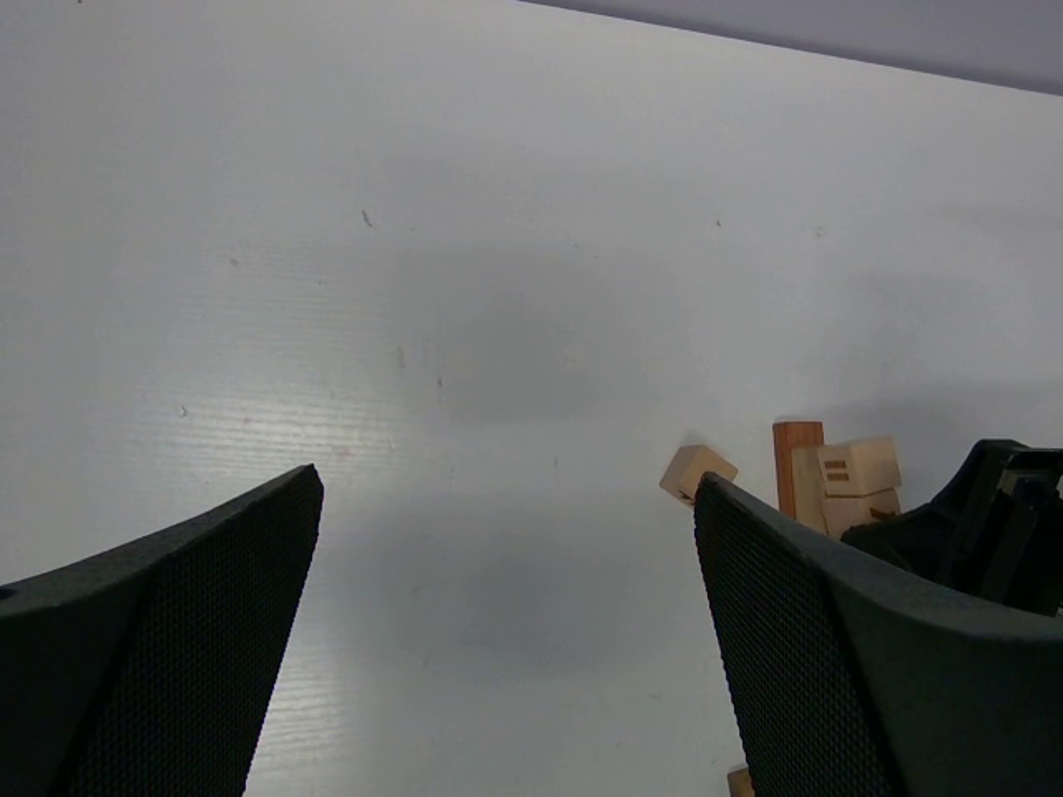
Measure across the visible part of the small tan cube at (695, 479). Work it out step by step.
Real size ≈ 3.6 cm
Edges: (682, 500), (714, 451)
Apparent size = √((714 − 682)² + (500 − 451)²) = 59 px
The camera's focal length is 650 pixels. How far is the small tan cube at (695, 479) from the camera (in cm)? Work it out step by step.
Distance = focal length × real size / apparent size = 650 × 3.6 / 59 = 39.7 cm
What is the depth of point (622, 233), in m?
0.43
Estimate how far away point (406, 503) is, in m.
0.38
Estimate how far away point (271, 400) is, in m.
0.37
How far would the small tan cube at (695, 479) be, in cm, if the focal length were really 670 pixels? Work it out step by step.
Distance = focal length × real size / apparent size = 670 × 3.6 / 59 = 40.9 cm
